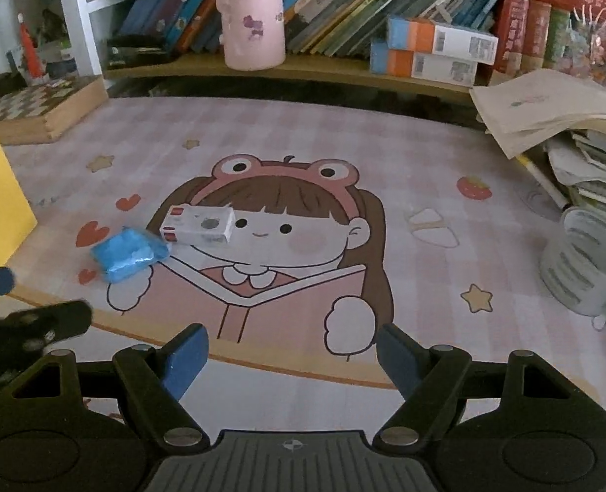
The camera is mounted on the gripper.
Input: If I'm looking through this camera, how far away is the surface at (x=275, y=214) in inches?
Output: 12.0 inches
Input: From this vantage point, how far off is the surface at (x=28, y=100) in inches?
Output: 17.5 inches
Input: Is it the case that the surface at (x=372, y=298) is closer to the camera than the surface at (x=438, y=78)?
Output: Yes
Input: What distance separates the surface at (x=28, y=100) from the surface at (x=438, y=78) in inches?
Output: 24.7 inches
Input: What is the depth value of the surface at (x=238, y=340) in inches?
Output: 8.7 inches
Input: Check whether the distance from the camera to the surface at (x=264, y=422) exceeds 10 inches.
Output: No
